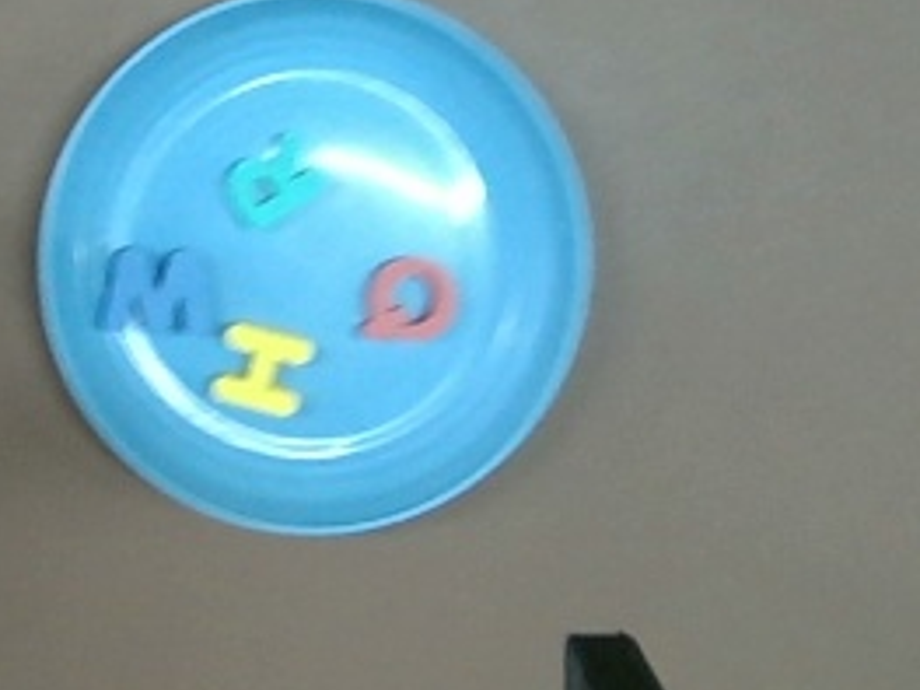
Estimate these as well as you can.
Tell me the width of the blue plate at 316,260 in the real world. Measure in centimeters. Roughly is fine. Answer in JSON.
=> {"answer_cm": 20}
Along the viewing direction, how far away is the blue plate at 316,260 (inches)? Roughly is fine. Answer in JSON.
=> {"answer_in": 20}
